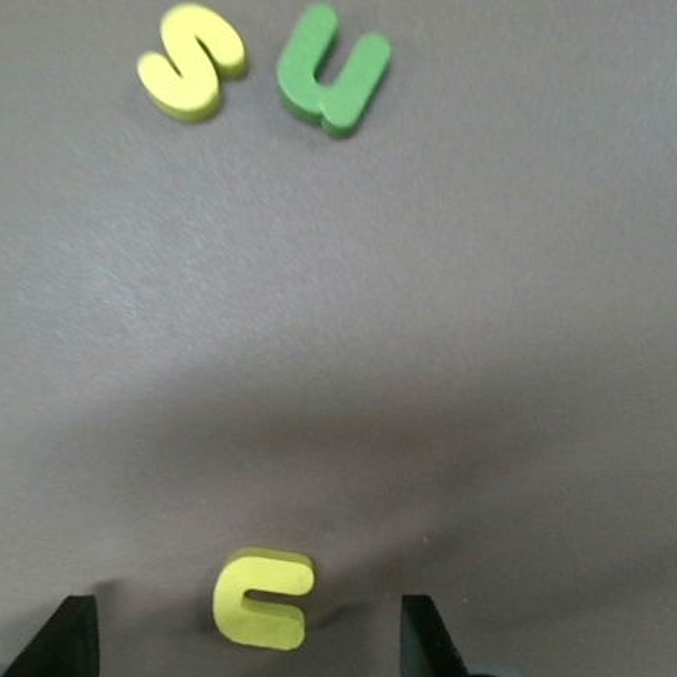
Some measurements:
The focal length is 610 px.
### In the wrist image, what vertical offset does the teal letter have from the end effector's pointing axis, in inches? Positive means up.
5.1

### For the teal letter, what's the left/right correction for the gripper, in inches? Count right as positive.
0.9

